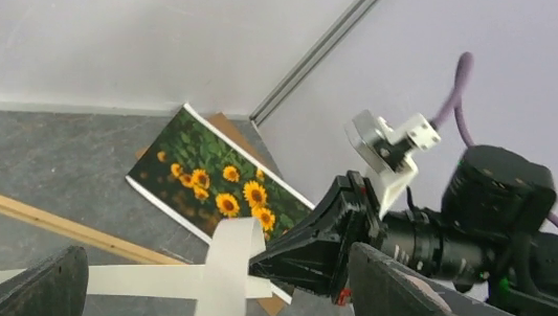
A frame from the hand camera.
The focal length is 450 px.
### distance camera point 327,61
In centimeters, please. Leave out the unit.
105.9

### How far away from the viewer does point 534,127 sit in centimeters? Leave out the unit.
79.3

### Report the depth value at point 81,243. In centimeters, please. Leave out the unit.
65.8

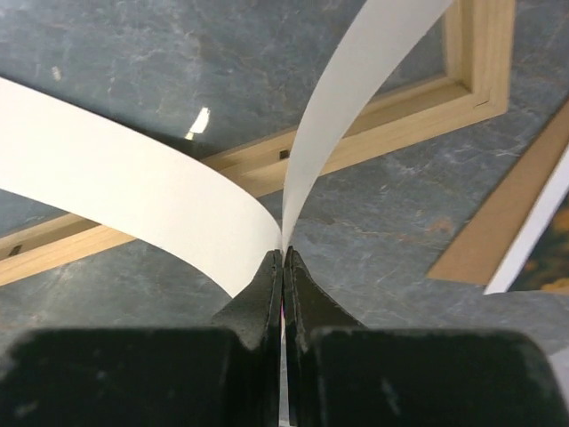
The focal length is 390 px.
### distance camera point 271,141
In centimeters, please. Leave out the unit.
17.7

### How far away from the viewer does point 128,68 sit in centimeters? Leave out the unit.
15.1

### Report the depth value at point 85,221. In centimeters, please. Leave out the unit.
19.1

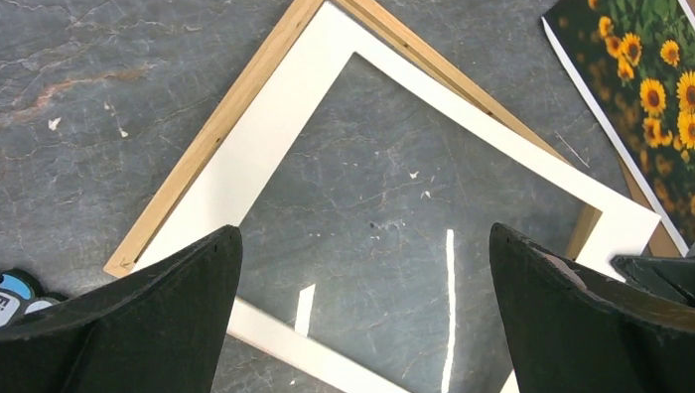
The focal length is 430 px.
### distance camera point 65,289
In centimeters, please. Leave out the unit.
33.5

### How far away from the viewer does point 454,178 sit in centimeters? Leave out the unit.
45.8

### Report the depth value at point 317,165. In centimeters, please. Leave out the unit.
40.8

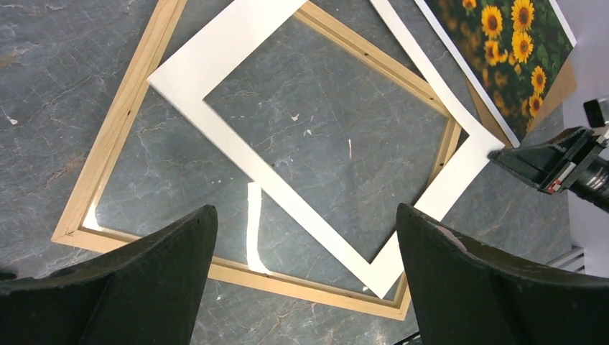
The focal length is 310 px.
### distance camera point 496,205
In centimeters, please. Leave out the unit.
55.4

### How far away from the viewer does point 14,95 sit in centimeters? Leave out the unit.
26.8

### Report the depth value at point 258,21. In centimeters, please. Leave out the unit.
35.5

